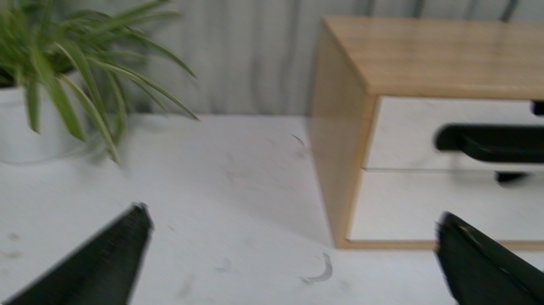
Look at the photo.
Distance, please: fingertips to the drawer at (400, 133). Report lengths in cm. Approx. 26.7 centimeters
